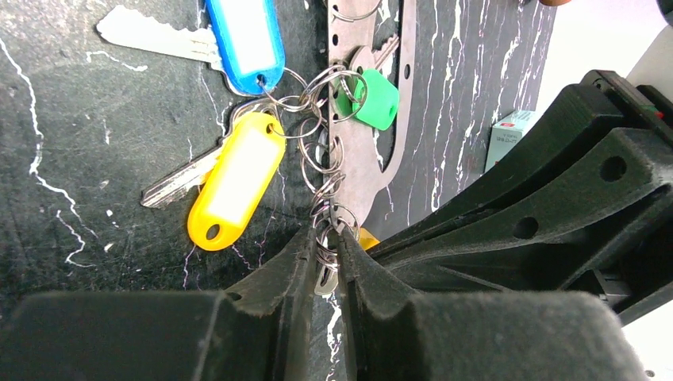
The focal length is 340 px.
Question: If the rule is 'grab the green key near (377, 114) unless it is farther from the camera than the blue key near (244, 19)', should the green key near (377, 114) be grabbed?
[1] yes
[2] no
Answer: [2] no

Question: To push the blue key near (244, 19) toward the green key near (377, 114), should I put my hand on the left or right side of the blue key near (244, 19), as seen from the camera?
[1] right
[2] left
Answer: [2] left

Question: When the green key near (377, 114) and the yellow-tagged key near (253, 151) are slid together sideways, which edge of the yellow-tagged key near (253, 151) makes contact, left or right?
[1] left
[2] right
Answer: [2] right

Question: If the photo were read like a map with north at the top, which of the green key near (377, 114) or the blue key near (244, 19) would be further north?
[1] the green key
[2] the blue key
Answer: [2] the blue key

